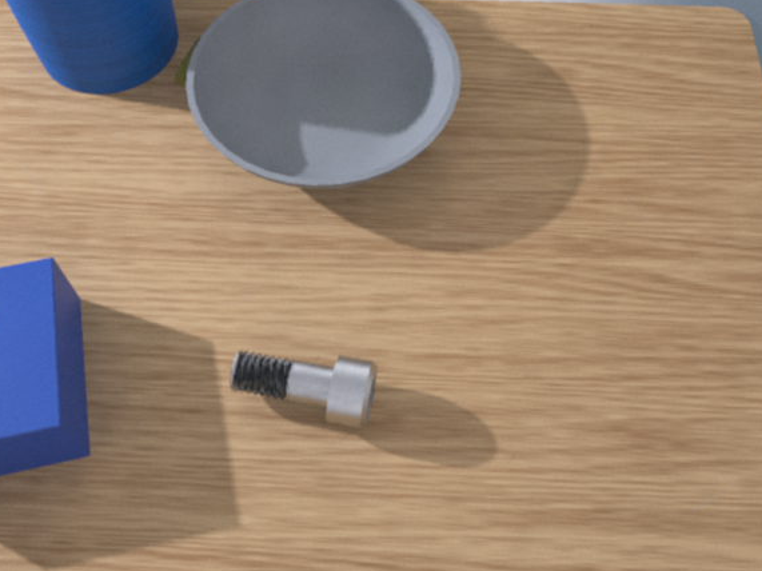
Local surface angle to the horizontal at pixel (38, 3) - 89 deg
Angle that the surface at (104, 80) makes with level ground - 86 deg
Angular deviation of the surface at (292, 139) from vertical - 90 deg
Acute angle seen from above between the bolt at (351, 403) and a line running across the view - 11 deg
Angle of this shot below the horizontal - 62 deg
